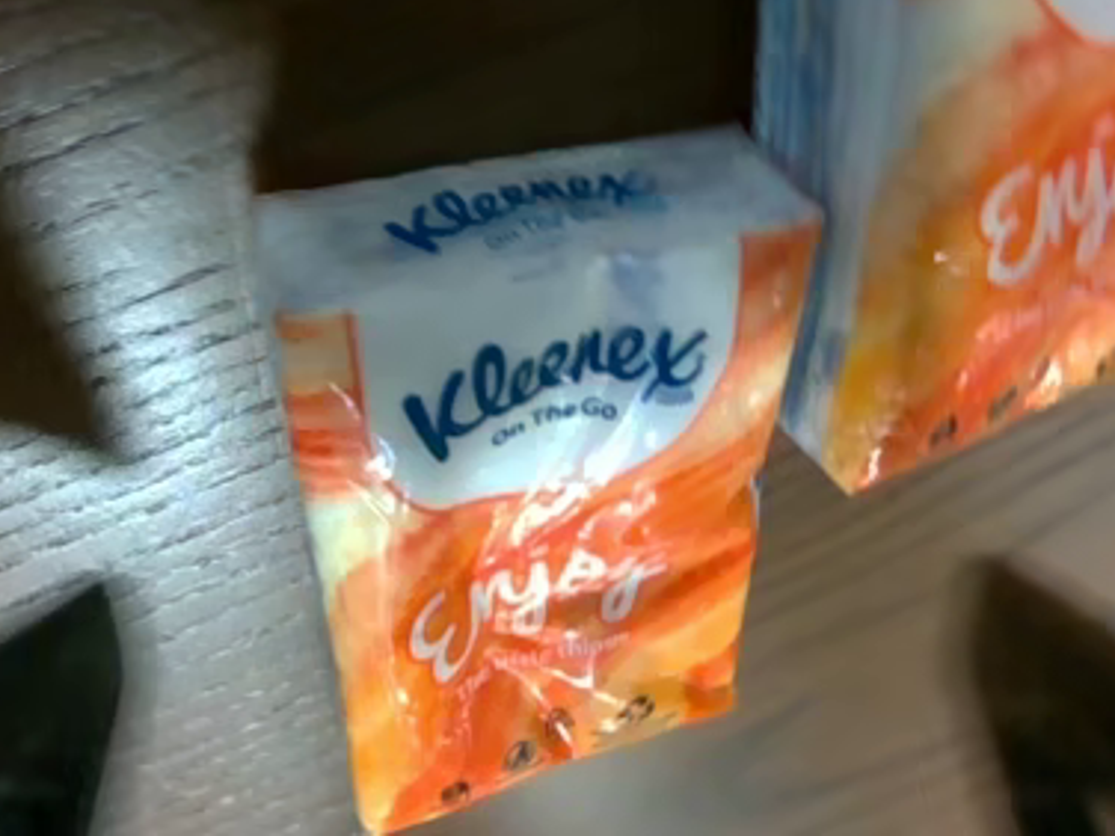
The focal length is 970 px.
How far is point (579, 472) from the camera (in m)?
0.09
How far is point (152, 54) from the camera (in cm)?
8.5
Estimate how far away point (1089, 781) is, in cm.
6.8
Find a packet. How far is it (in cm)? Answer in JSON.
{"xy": [532, 303], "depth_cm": 7.9}
